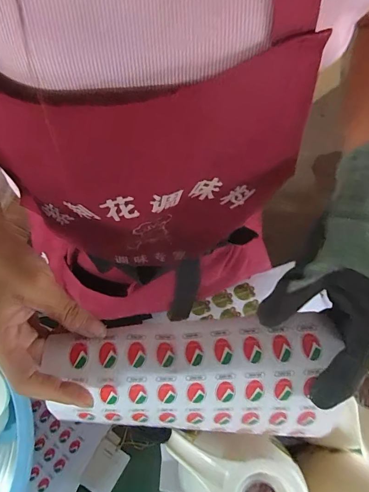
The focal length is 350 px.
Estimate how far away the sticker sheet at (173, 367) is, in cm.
28.5
